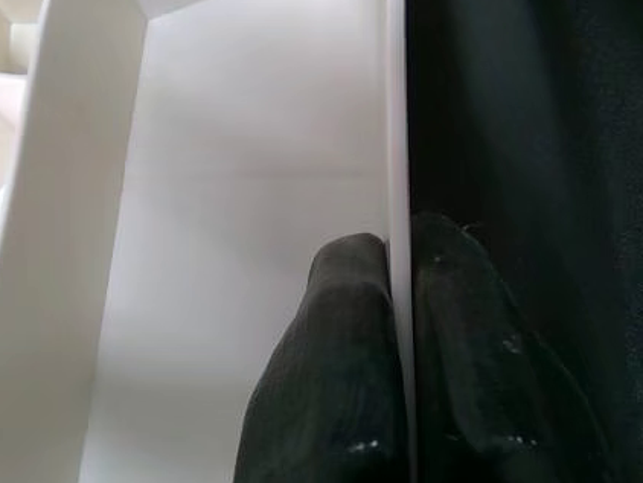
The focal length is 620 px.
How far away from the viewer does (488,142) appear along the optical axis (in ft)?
0.603

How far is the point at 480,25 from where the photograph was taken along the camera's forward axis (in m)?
0.199

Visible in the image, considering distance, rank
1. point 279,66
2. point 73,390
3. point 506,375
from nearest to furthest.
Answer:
point 506,375
point 73,390
point 279,66

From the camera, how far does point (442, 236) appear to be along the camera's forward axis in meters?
0.079

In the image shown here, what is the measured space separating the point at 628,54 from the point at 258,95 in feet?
0.379

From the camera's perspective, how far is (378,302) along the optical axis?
70 mm

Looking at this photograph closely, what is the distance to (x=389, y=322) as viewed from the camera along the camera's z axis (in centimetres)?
6.9

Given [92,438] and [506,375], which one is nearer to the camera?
[506,375]

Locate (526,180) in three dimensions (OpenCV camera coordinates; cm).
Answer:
(5.9, -1.8, 17.7)

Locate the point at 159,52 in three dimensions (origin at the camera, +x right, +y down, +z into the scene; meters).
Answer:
(-0.051, -0.060, 0.194)

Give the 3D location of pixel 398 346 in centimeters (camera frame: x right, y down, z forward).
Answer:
(0.9, 1.2, 6.9)

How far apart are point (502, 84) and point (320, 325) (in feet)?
0.483

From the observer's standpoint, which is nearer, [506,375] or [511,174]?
[506,375]

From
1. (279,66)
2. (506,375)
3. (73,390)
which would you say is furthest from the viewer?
(279,66)

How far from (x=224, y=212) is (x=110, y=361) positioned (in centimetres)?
4.7

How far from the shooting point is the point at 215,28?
0.635 ft

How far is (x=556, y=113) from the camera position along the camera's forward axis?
18.3 cm

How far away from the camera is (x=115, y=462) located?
0.140 meters

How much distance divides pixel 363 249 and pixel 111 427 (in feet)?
0.302

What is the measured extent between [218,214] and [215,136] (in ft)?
0.084

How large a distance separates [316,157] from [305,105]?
18mm

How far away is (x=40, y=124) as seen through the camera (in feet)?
0.444
